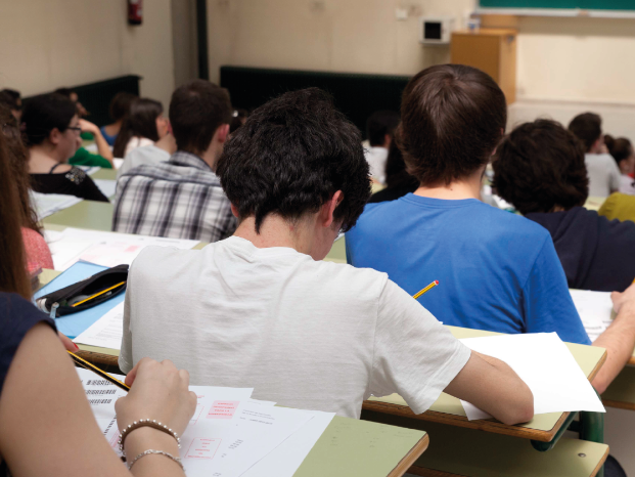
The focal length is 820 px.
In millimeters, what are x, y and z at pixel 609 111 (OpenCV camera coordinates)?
(2803, -1222, 8034)

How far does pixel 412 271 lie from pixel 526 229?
0.24m

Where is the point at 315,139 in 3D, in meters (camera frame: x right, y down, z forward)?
(0.00, -0.16, 1.31)

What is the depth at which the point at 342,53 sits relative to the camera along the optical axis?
868 centimetres

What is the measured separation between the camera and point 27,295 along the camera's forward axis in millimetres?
938

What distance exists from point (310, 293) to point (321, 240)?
7.6 inches

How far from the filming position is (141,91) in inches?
325

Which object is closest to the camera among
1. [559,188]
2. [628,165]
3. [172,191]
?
[559,188]

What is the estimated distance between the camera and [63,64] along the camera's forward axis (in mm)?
7020

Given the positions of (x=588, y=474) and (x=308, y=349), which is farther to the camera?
(x=588, y=474)

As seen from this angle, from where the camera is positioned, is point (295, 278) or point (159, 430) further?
point (295, 278)

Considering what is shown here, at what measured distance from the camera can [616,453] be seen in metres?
2.12

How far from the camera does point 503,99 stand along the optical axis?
1809 mm

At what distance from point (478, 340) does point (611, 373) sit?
0.38m

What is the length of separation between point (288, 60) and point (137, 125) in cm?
436

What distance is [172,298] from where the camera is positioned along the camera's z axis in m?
1.21

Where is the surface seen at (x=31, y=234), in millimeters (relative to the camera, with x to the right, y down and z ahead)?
(-739, -9, 2098)

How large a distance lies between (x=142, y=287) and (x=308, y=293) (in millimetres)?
261

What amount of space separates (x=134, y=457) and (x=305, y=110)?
65 cm

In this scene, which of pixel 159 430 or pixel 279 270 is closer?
pixel 159 430

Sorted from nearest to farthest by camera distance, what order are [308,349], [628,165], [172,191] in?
[308,349] → [172,191] → [628,165]

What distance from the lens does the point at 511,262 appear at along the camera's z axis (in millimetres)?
1604

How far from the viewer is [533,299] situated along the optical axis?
5.45 feet
